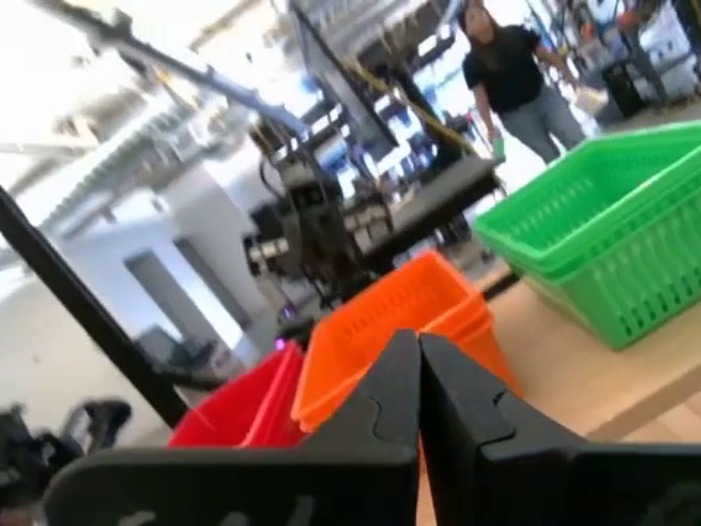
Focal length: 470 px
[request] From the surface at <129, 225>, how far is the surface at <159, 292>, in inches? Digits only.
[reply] 24.9
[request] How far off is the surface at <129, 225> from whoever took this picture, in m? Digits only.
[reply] 4.162
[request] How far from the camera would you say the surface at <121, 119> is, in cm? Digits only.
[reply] 357.9
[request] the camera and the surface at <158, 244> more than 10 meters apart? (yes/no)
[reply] No.
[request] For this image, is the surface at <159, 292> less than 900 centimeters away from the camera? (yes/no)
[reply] Yes.
